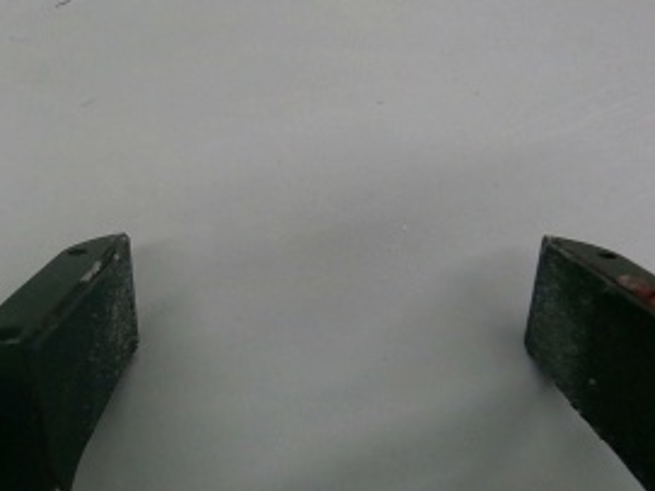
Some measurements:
depth at point column 105, row 136 (inches) = 4.9
point column 312, row 119 depth (from camera) (inches) = 5.2
point column 346, row 354 camera depth (inches) = 4.2
range to point column 499, row 226 (inches) = 4.8
camera range to point column 518, row 274 (inches) = 4.6
point column 518, row 274 to point column 499, row 226 straight line (inches) = 0.5
point column 375, row 330 depth (from camera) (inches) = 4.3
